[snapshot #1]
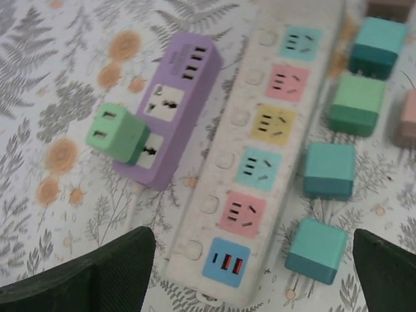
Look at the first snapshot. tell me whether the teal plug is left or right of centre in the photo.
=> Left.
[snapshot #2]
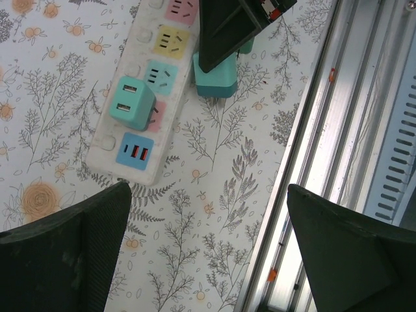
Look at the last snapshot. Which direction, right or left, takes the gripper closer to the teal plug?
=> Left.
